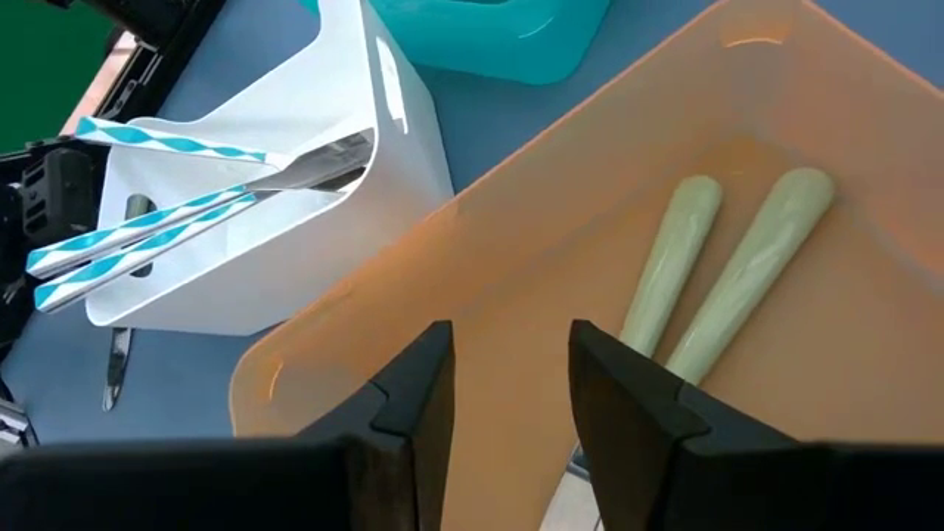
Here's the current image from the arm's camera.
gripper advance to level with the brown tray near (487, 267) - 10.9 cm
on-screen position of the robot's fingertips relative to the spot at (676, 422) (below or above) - above
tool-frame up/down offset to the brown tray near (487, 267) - down by 2.4 cm
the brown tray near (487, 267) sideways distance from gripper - left by 0.2 cm
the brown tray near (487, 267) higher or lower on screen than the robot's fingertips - higher
